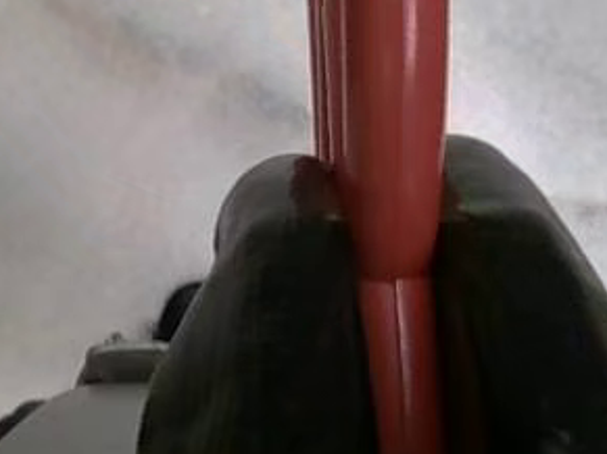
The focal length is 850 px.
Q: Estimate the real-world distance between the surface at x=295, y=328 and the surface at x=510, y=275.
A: 0.017 m.
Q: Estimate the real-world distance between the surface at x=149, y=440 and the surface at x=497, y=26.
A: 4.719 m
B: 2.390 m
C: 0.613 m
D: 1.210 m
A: C
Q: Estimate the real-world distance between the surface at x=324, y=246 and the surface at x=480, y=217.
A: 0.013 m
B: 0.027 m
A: A
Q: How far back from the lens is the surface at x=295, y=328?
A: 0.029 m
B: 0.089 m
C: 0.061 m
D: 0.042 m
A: C
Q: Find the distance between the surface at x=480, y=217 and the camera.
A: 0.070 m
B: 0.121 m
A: A
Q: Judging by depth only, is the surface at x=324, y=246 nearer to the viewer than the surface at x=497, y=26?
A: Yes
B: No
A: A
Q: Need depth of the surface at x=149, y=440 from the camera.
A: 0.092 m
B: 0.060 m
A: B
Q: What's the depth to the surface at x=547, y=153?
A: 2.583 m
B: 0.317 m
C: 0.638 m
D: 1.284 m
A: C
